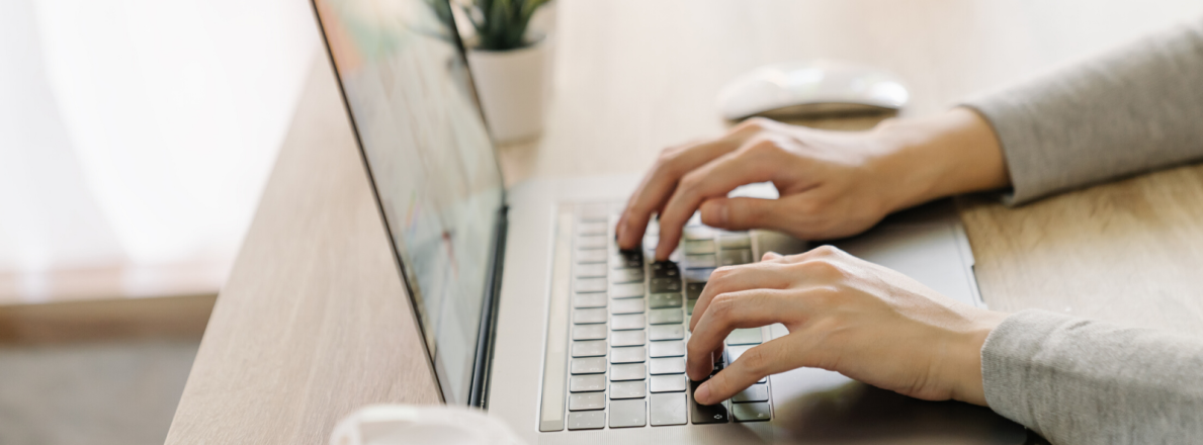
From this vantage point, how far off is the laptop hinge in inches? 22.6 in
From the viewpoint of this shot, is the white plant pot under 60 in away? Yes
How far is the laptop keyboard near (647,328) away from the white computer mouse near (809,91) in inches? 9.7 in
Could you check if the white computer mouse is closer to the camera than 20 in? No
